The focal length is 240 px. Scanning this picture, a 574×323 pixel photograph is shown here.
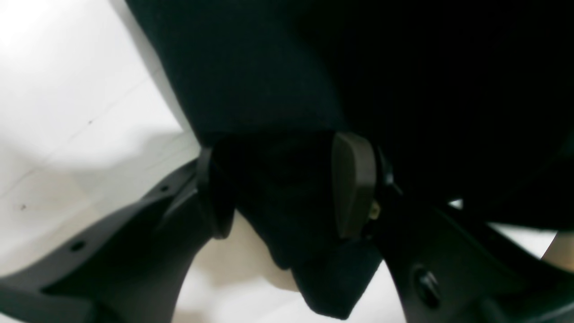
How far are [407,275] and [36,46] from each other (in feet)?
0.520

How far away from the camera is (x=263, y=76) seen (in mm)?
103

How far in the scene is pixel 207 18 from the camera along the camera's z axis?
0.094 m

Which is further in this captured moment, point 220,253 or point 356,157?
point 220,253

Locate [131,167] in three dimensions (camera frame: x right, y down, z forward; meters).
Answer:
(-0.073, 0.001, 0.110)

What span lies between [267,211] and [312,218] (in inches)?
0.82

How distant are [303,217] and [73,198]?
0.102m

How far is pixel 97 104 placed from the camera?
0.102m

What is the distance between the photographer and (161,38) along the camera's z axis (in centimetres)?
9.7

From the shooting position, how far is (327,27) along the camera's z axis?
11.8 cm

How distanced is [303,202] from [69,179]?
10.2 centimetres

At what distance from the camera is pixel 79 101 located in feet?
0.327

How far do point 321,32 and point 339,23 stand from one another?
0.42 inches

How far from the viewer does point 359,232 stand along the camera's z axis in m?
0.089

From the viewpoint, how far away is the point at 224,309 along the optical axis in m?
0.139

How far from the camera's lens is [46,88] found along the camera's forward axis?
0.096 meters

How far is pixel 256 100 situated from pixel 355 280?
3.94 inches

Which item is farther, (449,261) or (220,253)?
(220,253)

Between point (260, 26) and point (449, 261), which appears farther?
point (260, 26)

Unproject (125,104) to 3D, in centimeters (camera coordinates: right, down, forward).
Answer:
(-7.2, -2.6, 10.5)

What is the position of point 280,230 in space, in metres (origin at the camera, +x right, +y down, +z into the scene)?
(-0.005, 0.031, 0.113)
